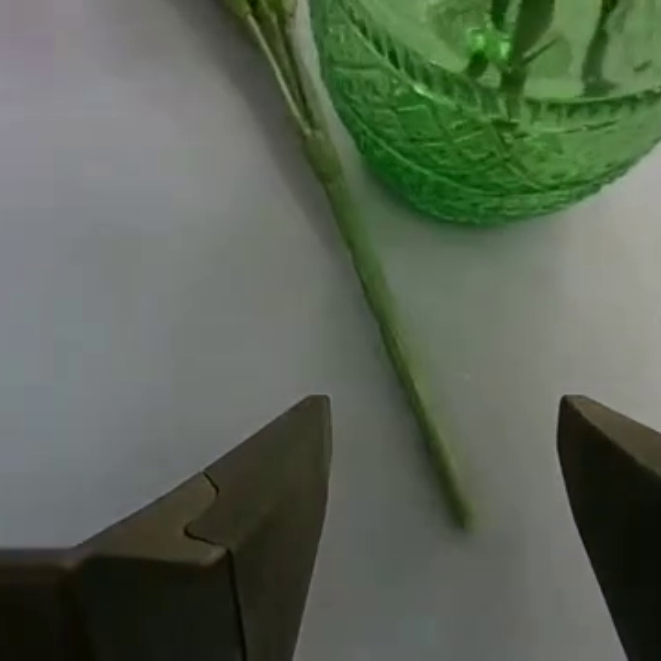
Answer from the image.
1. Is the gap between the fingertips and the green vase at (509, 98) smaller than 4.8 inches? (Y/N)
Y
